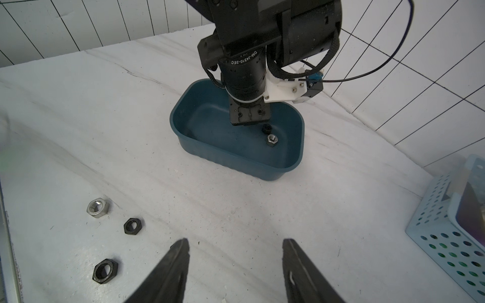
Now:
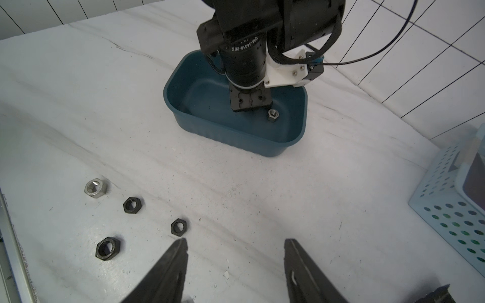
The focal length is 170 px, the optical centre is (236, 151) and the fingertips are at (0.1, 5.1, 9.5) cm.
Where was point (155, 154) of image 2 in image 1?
[157, 175]
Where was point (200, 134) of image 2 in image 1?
[202, 156]
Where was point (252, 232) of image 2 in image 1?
[251, 257]
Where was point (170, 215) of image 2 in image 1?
[169, 237]
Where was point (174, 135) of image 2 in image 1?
[177, 157]
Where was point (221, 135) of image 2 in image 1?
[222, 158]
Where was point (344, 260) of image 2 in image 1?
[343, 290]
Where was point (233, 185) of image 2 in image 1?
[232, 208]
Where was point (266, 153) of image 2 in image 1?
[265, 177]
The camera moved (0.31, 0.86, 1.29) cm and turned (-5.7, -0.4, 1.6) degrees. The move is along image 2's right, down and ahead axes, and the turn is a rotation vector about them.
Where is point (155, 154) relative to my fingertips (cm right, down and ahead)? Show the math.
Match in image 1: (157, 175)
Lens distortion: small
With the camera's turn undone = (157, 175) rotated by (5.7, 0.4, -1.6) degrees = (160, 160)
Parallax in y = 160 − 154 = 6 px, too small to triangulate
Depth by eye ≈ 29.5 cm
Right of the camera = (x − centre x) × depth / focal length = (155 − 236) × 29.5 / 170 = -14.1 cm
Down from the camera = (y − centre y) × depth / focal length = (154 − 151) × 29.5 / 170 = 0.5 cm
Offset = (right, down, depth) − fingertips = (-14.1, 0.5, 29.5) − (0.1, 5.1, 9.5) = (-14.2, -4.6, 20.0) cm
Between the fingers? no
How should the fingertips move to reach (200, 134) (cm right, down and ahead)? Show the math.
Match in image 1: (202, 156)
Lens distortion: small
With the camera's turn undone = (202, 156) rotated by (5.7, 0.4, -1.6) degrees = (203, 140)
Parallax in y = 140 − 134 = 6 px, too small to triangulate
Depth by eye ≈ 31.6 cm
Right of the camera ≈ -6.6 cm
Down from the camera ≈ -3.0 cm
Offset = (right, down, depth) − fingertips = (-6.6, -3.0, 31.6) − (0.1, 5.1, 9.5) = (-6.7, -8.1, 22.1) cm
Between the fingers? no
